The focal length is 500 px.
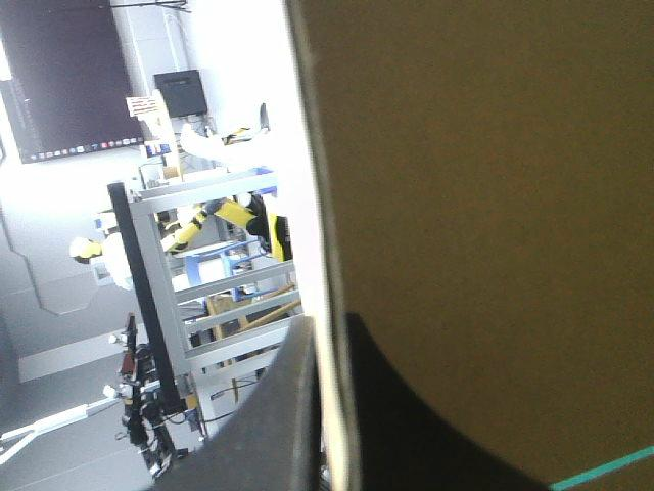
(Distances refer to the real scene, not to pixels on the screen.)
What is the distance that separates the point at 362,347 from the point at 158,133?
13.053 feet

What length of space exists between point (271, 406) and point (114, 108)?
412.7cm

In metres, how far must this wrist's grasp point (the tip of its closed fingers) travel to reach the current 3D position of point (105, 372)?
3.997

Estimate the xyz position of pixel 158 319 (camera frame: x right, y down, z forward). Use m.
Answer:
(-0.497, 0.301, 1.540)

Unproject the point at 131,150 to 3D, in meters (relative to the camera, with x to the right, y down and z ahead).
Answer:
(-1.476, -0.536, 3.916)

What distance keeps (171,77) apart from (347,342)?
13.741 ft

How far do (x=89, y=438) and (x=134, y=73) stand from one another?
8.537ft

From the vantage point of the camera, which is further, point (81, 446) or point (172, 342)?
point (81, 446)

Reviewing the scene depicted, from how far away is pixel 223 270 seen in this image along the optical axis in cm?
318.0

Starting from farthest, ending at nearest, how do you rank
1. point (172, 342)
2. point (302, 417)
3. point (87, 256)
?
point (87, 256)
point (172, 342)
point (302, 417)

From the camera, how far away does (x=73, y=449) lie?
10.845 feet

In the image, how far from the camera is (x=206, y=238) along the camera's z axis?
12.108 feet

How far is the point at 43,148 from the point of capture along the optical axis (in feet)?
12.030

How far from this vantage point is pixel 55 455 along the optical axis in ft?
10.793

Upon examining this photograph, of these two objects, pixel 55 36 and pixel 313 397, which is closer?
pixel 313 397

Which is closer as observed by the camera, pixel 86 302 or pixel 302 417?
pixel 302 417

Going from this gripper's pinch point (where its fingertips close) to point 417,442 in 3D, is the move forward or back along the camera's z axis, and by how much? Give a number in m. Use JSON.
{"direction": "back", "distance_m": 0.052}

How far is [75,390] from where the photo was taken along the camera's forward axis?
139.15 inches

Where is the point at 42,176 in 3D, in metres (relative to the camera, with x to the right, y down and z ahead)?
(-2.029, -0.318, 3.693)

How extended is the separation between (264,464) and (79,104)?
13.574ft

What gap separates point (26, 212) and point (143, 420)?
2.589 meters

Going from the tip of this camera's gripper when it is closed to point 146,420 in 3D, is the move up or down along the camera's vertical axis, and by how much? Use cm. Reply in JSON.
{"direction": "down", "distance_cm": 64.4}

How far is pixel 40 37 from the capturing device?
11.526ft

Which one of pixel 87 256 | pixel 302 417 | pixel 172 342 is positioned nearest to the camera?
pixel 302 417

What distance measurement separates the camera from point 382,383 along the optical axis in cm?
8.5

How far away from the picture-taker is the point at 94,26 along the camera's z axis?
3.642 meters

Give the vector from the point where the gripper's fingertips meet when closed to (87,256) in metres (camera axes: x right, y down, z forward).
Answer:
(-1.484, 0.194, 3.086)
